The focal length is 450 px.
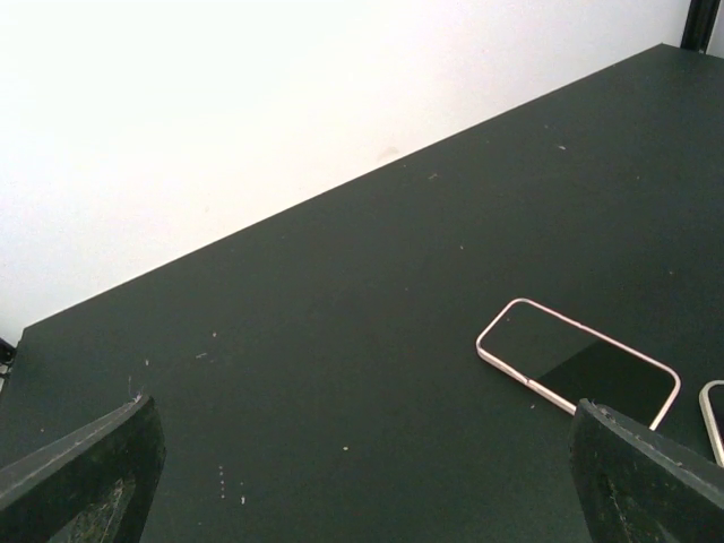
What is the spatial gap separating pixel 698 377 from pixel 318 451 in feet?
1.040

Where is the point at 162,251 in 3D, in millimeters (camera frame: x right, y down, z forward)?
(-291, -33, 640)

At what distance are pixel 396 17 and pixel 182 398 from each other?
0.526 m

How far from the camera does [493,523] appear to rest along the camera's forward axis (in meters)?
0.315

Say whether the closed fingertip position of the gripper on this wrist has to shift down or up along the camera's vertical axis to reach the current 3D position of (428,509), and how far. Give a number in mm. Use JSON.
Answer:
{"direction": "down", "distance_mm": 144}

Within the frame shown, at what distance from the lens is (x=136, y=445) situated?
85 mm

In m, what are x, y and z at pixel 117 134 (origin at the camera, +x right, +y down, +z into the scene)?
(-0.295, -0.169, 0.528)

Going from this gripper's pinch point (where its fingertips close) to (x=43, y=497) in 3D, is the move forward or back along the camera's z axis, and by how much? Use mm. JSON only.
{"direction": "back", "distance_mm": 33}

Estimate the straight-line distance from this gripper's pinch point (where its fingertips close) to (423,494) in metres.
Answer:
0.284

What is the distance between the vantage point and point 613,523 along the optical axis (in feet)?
0.260

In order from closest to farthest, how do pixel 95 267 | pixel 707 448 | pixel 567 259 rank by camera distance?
pixel 707 448
pixel 567 259
pixel 95 267

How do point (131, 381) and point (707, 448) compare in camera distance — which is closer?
point (707, 448)

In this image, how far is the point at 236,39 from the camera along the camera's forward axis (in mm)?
514

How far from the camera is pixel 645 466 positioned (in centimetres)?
7.0

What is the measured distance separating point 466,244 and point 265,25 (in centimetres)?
34.9

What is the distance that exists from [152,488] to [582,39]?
816mm

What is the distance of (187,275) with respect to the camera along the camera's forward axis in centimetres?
61.7

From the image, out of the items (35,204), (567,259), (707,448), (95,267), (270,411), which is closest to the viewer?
(707,448)

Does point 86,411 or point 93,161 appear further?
point 93,161

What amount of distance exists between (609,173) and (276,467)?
50.2 centimetres

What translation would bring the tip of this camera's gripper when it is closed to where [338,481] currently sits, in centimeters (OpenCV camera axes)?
(-2.1, 13.8, 26.9)

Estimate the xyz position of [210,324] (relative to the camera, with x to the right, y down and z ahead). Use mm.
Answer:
(-184, 60, 537)

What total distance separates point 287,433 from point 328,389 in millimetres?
55

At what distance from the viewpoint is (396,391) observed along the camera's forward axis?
40.9cm

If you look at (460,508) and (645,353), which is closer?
(460,508)

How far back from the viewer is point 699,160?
51.8cm

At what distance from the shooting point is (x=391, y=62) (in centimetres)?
59.7
